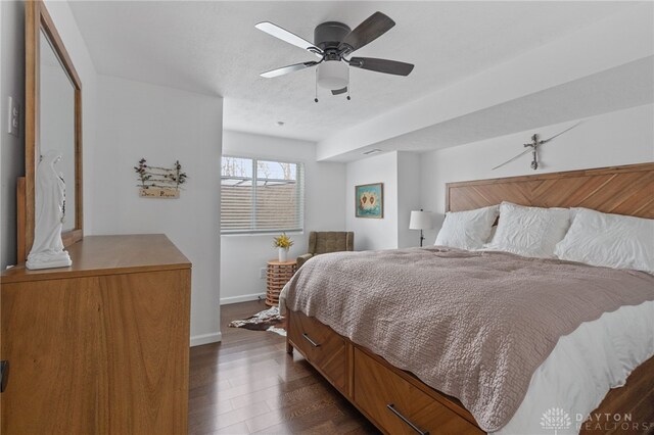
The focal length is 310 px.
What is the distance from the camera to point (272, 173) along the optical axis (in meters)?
4.82

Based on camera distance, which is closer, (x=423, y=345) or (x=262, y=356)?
(x=423, y=345)

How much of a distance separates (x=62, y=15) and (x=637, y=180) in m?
4.07

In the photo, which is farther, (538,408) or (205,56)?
(205,56)

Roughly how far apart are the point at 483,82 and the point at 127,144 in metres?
3.10

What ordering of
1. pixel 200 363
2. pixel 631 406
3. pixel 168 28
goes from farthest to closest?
1. pixel 200 363
2. pixel 168 28
3. pixel 631 406

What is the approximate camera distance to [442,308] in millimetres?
1413

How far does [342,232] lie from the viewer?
16.4ft

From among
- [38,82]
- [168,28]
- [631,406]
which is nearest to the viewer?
[38,82]

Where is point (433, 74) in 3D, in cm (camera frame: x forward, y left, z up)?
(256, -89, 119)

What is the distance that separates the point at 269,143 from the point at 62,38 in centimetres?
312

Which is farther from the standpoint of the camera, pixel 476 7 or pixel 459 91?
pixel 459 91

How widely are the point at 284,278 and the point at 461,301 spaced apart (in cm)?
310

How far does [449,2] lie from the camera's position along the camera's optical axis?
1.71 metres

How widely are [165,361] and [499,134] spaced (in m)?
3.65

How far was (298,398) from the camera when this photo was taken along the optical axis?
2088 mm

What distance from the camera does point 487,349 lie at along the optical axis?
116 centimetres

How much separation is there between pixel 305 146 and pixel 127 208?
292 cm

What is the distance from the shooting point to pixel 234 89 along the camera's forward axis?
2.91 meters

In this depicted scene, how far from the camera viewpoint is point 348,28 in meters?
1.93

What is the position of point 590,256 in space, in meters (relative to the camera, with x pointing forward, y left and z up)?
(2.22, -1.90, -0.28)

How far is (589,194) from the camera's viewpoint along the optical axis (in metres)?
2.74

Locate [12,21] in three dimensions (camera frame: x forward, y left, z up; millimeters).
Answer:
(1062, 1085, 675)
